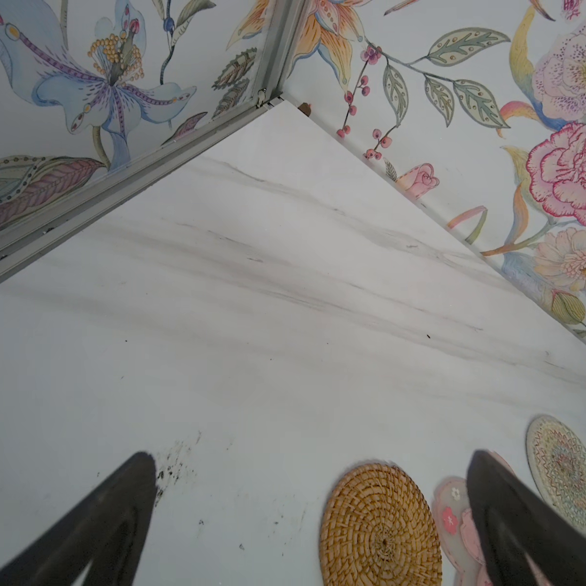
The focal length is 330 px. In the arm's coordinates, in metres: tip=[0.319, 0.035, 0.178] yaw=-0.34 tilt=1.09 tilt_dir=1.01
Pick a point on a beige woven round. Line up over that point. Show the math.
Beige woven round: pixel (380, 544)
Going straight down, the gripper lands at: (212, 500)
Gap right in the picture ≈ 0.130 m
Gap up in the picture ≈ -0.027 m
Picture right, in the arm's axes = (cos(yaw), sin(yaw)) = (cos(-0.34), sin(-0.34)) = (0.943, -0.333)
Picture up, in the arm's axes = (-sin(yaw), cos(yaw)) = (0.333, 0.943)
Move = gap right · picture right + gap up · picture up = 0.130 · (0.943, -0.333) + (-0.027) · (0.333, 0.943) = (0.114, -0.069) m
New position = tip + move = (0.319, 0.035) + (0.114, -0.069) = (0.433, -0.034) m
Length of the move = √(0.114² + (-0.069)²) = 0.133 m
Already lined up (within 0.02 m)? 0.133 ≥ 0.02, so no
